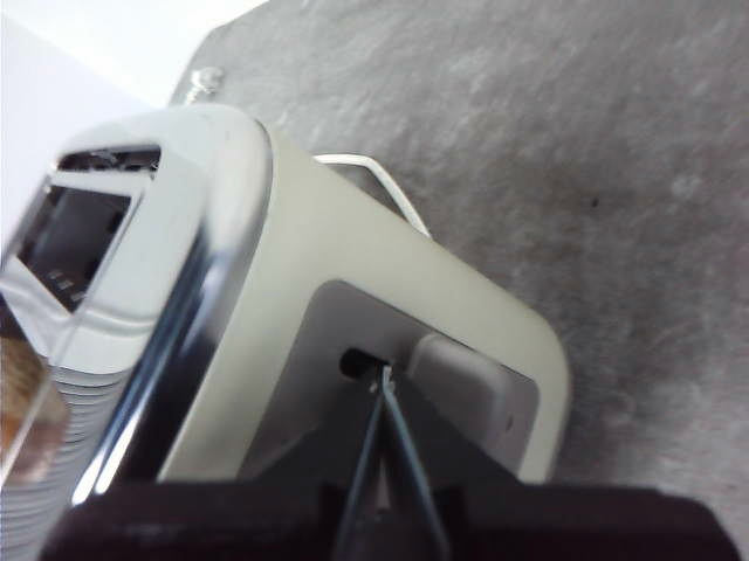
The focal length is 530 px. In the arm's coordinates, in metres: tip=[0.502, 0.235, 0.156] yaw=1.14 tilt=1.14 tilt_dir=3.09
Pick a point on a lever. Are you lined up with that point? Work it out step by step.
Lever: at (350, 364)
Where the gripper would land if it went straight down: (597, 513)
Gap right in the picture ≈ -0.008 m
Gap up in the picture ≈ 0.011 m
Picture right, in the arm's axes = (cos(yaw), sin(yaw)) = (cos(1.14), sin(1.14)) = (0.418, 0.909)
Picture up, in the arm's axes = (-sin(yaw), cos(yaw)) = (-0.909, 0.418)
Move = gap right × picture right + gap up × picture up = -0.008 × (0.418, 0.909) + 0.011 × (-0.909, 0.418) = (-0.013, -0.003) m
New position = tip + move = (0.502, 0.235) + (-0.013, -0.003) = (0.489, 0.232) m
Length of the move = √((-0.013)² + (-0.003)²) = 0.013 m
Lined up (within 0.02 m)? 0.013 < 0.02, so yes
